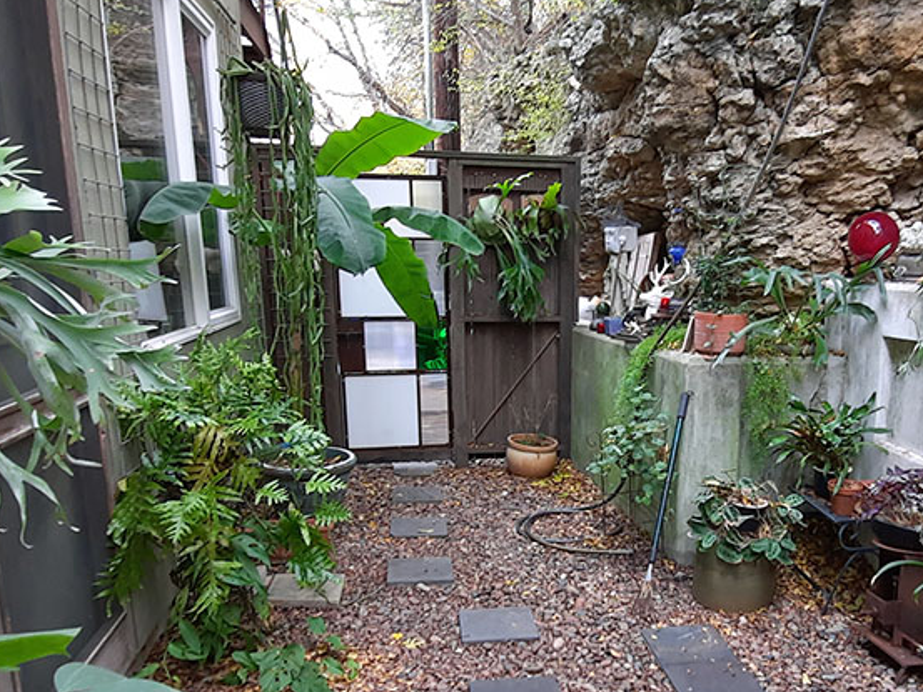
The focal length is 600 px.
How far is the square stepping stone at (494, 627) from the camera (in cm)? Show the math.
Opposite edges: (459, 627), (536, 623)
Actual size: about 32.4 cm
Size in the image = sqrt((536 - 459)^2 + (627 - 623)^2) = 77 px
Distance from the camera = focal length * actual size / size in the image = 600 * 32.4 / 77 = 252.5 cm
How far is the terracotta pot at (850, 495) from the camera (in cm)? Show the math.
Opposite edges: (854, 479), (840, 516)
Actual size: about 17.0 cm
Size in the image = sqrt((854 - 840)^2 + (516 - 479)^2) = 40 px
Distance from the camera = focal length * actual size / size in the image = 600 * 17.0 / 40 = 255.0 cm
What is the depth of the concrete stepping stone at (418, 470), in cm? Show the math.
Opposite edges: (392, 469), (438, 469)
Actual size: about 34.0 cm
Size in the image = 438 - 392 = 46 px
Distance from the camera = focal length * actual size / size in the image = 600 * 34.0 / 46 = 443.5 cm
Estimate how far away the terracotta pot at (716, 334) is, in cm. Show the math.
Opposite edges: (691, 339), (746, 339)
Actual size: about 25.6 cm
Size in the image = 746 - 691 = 55 px
Distance from the camera = focal length * actual size / size in the image = 600 * 25.6 / 55 = 279.3 cm
